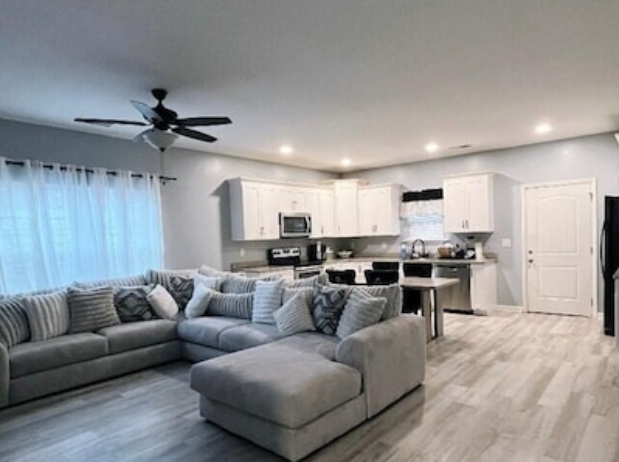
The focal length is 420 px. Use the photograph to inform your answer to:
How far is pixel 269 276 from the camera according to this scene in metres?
6.27

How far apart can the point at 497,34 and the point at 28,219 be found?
4848mm

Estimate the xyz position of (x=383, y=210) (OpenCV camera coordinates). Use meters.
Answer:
(1.41, -0.37, 7.80)

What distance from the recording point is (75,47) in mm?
3046

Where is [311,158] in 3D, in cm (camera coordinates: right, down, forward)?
(6, -120, 723)

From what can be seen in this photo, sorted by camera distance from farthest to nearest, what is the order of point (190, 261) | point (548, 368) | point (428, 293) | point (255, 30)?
point (190, 261) > point (428, 293) > point (548, 368) > point (255, 30)

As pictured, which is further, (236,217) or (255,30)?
(236,217)

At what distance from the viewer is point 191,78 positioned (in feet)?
11.9

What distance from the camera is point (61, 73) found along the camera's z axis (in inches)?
138

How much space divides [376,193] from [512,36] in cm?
508

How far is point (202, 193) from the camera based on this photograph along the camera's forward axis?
6480 mm

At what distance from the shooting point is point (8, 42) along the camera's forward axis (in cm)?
297

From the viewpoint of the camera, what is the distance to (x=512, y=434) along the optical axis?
2590 millimetres

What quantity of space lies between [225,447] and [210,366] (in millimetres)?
539

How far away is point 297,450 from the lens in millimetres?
2457

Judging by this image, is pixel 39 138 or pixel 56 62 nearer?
pixel 56 62

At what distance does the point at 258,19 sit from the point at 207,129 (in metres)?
2.78

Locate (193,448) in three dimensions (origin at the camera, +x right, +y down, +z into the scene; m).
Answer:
(-0.74, 1.42, 2.71)

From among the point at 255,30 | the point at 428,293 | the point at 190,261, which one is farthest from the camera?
the point at 190,261

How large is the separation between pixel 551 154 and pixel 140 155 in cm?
590

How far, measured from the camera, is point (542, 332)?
5109 mm

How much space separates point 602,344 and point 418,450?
3.25m

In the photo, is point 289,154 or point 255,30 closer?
point 255,30
